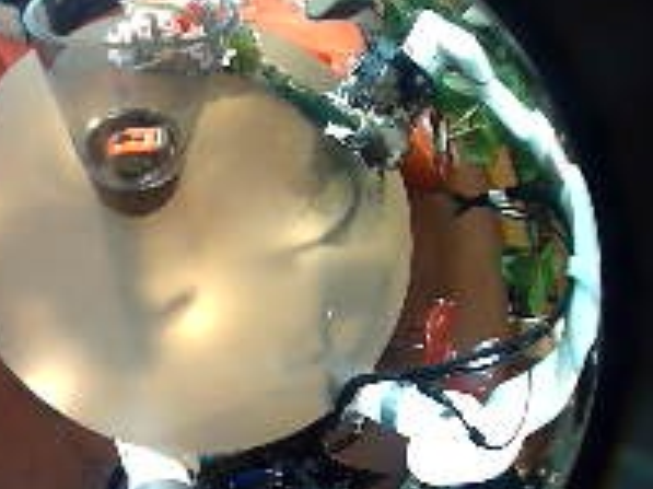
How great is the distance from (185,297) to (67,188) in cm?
22.8

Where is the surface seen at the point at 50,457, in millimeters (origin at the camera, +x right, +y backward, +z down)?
(-1034, -310, 955)

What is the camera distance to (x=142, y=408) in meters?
0.211

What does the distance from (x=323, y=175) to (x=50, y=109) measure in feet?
1.544

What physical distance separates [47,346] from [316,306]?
412 mm

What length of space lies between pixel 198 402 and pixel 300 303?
21.8cm

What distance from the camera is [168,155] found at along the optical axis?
17.8 centimetres

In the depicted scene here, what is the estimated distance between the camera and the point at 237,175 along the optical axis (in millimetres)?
373

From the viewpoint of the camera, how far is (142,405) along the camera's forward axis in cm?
21.2

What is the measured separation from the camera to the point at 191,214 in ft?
1.021

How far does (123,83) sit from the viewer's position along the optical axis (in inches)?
3.66

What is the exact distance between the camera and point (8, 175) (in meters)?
0.138

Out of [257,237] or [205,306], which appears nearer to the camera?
[205,306]

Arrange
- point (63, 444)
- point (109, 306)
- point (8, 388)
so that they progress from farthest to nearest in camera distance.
1. point (63, 444)
2. point (8, 388)
3. point (109, 306)

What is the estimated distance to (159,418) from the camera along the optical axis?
22.3cm

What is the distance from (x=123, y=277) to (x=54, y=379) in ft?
0.573

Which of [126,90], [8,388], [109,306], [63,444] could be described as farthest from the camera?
[63,444]

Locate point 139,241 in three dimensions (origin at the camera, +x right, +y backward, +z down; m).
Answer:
(-0.228, -0.254, -0.015)

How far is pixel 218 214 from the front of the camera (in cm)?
33.8

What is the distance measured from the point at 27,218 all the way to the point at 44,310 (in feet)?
0.436

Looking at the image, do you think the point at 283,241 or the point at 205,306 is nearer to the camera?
the point at 205,306

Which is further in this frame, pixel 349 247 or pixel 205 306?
pixel 349 247

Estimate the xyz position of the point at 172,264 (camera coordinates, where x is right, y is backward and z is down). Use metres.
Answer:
(-0.193, -0.279, 0.020)
